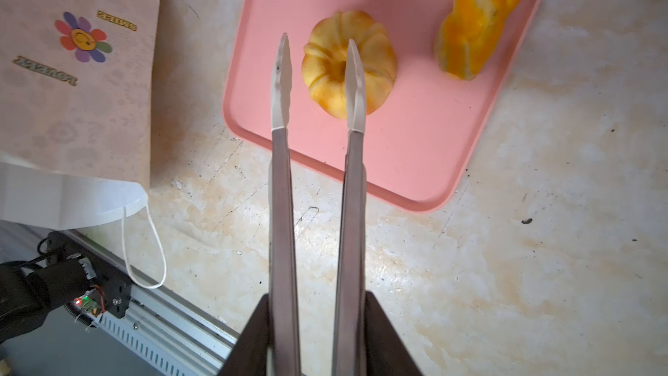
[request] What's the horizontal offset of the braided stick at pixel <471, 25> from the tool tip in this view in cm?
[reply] right by 12.7 cm
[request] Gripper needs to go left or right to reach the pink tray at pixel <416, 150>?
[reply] right
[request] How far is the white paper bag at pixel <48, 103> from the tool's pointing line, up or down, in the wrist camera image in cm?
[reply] up by 3.8 cm
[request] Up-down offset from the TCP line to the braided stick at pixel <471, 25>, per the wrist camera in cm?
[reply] up by 9.2 cm
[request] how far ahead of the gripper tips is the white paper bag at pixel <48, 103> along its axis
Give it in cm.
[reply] 14.7 cm
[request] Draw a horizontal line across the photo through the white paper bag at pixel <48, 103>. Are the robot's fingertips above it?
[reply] no
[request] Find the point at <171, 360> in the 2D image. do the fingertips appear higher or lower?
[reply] higher
